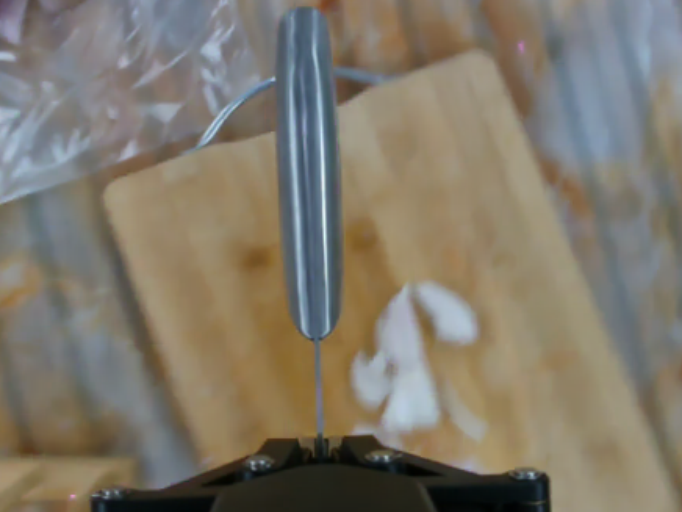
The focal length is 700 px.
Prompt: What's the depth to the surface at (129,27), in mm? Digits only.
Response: 408

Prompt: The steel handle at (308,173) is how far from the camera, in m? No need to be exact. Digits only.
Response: 0.17

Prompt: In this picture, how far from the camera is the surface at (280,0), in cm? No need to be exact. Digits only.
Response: 41

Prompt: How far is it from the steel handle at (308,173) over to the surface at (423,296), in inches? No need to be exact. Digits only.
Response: 10

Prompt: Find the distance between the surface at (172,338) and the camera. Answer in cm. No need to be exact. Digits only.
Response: 40

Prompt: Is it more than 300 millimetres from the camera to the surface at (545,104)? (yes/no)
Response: yes

